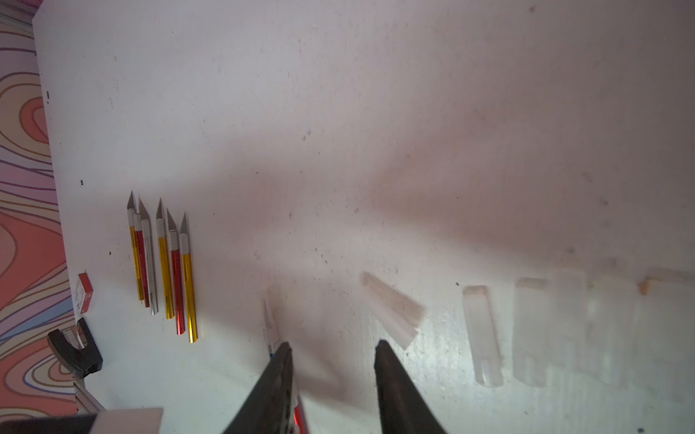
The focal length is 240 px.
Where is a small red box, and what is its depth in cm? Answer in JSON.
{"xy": [84, 292], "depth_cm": 43.7}
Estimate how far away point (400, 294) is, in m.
0.153
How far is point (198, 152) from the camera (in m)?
0.243
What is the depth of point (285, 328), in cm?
20.6
